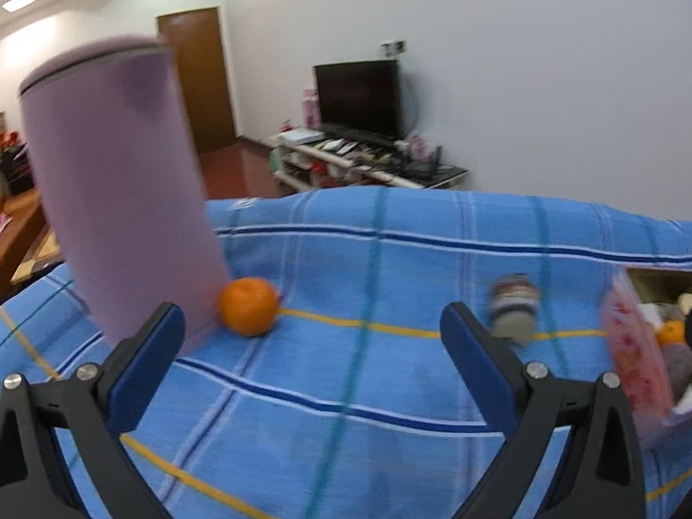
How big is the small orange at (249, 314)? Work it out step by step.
Actual size ≈ 4.5 cm
Edges: (249, 277), (249, 336)
Size in the image = 336 − 277 = 59 px
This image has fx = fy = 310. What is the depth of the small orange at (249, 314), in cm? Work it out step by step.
Depth = focal length × actual size ÷ size in the image = 310 × 4.5 ÷ 59 = 23.6 cm
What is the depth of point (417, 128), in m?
1.606
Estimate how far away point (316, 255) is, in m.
0.270
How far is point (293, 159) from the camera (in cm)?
230.5
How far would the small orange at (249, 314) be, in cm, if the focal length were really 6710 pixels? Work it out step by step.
Depth = focal length × actual size ÷ size in the image = 6710 × 4.5 ÷ 59 = 511.8 cm
